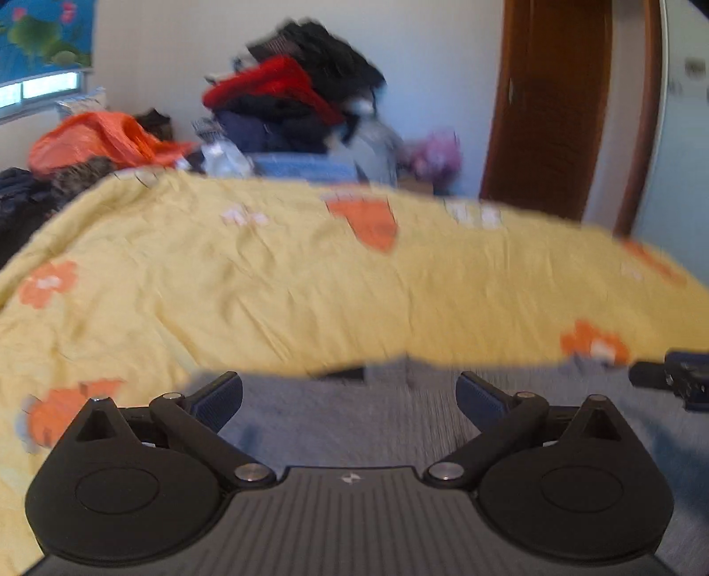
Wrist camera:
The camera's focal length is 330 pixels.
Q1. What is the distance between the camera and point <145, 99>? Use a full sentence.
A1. Along the camera's viewing axis, point <145, 99> is 73.8 inches out.

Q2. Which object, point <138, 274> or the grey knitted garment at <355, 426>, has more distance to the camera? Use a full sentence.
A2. Of point <138, 274> and the grey knitted garment at <355, 426>, the more distant from the viewpoint is point <138, 274>.

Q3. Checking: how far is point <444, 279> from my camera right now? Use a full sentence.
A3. Point <444, 279> sits 12.9 inches from the camera.

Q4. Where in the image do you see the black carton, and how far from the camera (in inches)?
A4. No black carton in view, so I can't say.

